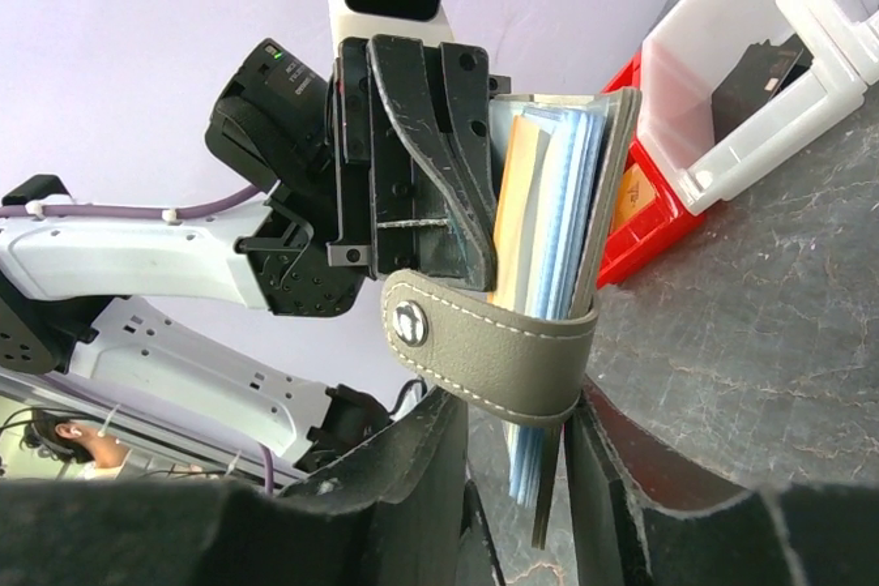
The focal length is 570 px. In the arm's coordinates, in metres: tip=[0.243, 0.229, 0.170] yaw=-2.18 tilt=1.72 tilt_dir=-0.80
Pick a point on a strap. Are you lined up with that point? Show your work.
Strap: pixel (502, 358)
Where the gripper would land if lowered vertically: (870, 571)
Gap right in the picture ≈ 0.024 m, ignoring height (the point only appears left of the landing spot because of the viewpoint)
Gap up in the picture ≈ -0.028 m, ignoring height (the point only appears above the landing spot because of the viewpoint)
Picture right, in the arm's axes = (cos(yaw), sin(yaw)) = (cos(-2.18), sin(-2.18)) = (-0.572, -0.820)
Picture up, in the arm's axes = (-sin(yaw), cos(yaw)) = (0.820, -0.572)
Move = gap right · picture right + gap up · picture up = 0.024 · (-0.572, -0.820) + (-0.028) · (0.820, -0.572) = (-0.037, -0.004) m
Target = tip + move = (0.243, 0.229) + (-0.037, -0.004) = (0.206, 0.225) m
Distance to move = √((-0.037)² + (-0.004)²) = 0.037 m
Lined up (within 0.02 m)? 0.037 ≥ 0.02, so no
